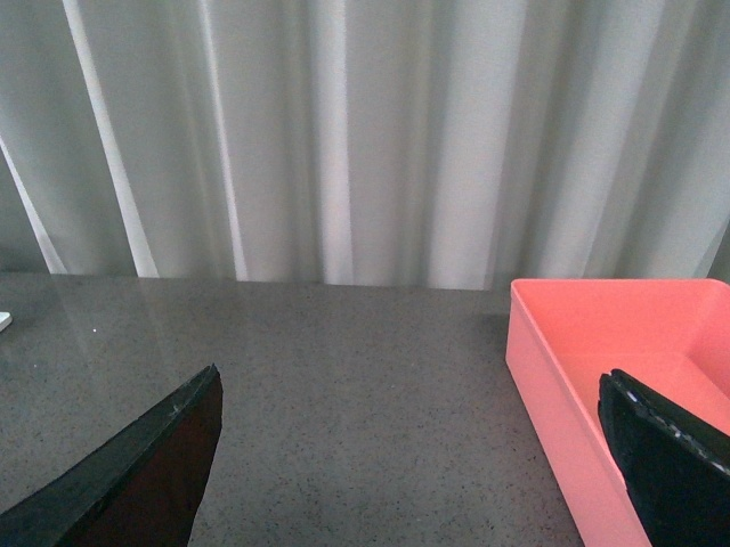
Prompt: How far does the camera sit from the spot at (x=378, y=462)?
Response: It's roughly 421 mm from the lens.

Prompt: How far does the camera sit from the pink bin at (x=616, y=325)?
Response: It's roughly 543 mm from the lens.

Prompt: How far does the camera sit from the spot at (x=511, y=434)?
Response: It's roughly 446 mm from the lens.

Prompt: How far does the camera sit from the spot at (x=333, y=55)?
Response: It's roughly 542 mm from the lens.

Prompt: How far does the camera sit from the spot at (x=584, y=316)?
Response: It's roughly 536 mm from the lens.

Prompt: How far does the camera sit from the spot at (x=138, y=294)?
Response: It's roughly 684 mm from the lens.

